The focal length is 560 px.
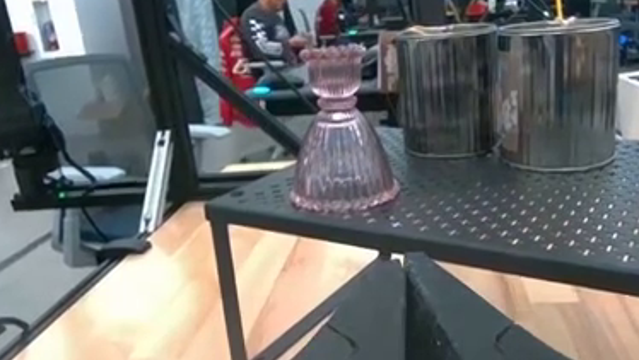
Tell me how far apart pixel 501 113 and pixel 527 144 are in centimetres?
3.0

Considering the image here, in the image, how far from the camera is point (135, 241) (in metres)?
0.679

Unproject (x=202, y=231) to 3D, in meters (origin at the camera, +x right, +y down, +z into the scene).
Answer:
(-0.146, 0.065, 0.708)

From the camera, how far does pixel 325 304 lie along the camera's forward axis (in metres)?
0.494

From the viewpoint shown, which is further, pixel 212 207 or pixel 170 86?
pixel 170 86

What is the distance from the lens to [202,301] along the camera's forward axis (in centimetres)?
53.3

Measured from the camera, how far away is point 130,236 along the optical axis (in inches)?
29.30

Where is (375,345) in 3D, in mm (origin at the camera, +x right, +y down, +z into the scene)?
(7, 20, 67)

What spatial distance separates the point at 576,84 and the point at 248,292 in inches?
13.64

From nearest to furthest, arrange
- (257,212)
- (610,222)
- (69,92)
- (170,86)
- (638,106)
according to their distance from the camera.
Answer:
(610,222)
(257,212)
(638,106)
(170,86)
(69,92)

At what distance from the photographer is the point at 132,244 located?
66.9cm

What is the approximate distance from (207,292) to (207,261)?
7.6 cm

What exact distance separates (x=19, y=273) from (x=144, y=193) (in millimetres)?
2279

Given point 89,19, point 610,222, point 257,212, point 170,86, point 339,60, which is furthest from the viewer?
point 89,19

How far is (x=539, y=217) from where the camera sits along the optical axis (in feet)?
0.931

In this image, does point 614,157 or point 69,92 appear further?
point 69,92

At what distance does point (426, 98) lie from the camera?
1.322 ft

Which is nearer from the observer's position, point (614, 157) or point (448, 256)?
point (448, 256)

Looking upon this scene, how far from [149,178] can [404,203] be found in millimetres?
539

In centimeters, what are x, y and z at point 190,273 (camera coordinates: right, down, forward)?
(-13.4, 9.9, 59.0)

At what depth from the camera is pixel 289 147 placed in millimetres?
773

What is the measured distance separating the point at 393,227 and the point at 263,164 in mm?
648

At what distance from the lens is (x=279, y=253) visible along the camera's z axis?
24.20 inches
